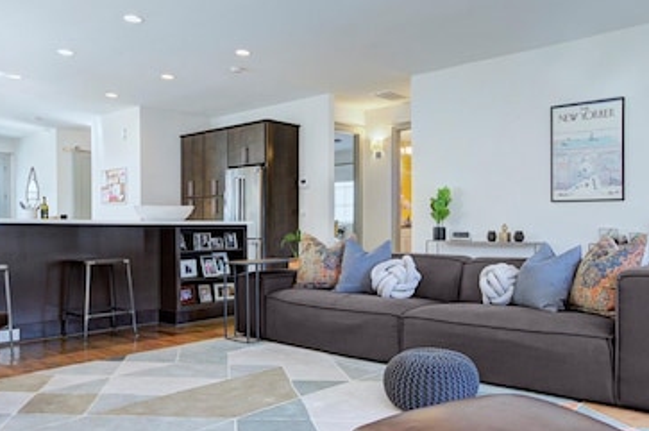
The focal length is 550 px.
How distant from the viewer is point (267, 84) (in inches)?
290

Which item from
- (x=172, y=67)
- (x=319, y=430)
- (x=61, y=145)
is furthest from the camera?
(x=61, y=145)

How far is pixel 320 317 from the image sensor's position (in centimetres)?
395

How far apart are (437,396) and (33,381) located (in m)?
2.44

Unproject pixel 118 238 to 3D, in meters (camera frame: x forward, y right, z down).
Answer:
(5.48, -1.93, 0.24)

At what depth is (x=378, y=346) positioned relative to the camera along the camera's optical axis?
140 inches

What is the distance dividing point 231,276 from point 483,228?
9.43 ft

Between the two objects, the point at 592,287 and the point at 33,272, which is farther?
the point at 33,272

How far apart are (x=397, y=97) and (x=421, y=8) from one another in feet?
10.4

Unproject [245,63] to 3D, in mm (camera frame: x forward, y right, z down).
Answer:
(6463, -849, -1680)

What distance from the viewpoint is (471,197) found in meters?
6.26

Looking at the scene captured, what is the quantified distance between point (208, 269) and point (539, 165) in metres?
3.65

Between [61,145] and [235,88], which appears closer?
[235,88]

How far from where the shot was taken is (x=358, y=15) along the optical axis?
4953 mm

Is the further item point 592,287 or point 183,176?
point 183,176

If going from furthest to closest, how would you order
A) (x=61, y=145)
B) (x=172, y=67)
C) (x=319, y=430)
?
(x=61, y=145) > (x=172, y=67) > (x=319, y=430)

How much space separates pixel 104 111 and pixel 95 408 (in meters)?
7.41

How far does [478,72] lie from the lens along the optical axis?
627 centimetres

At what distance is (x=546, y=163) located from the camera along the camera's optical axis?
5670 mm

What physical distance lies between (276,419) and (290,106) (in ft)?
20.4

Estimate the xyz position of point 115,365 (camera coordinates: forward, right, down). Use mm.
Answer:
(3759, -1377, 1010)

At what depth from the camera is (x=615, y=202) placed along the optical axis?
5178mm

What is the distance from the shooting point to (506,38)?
5.47 metres
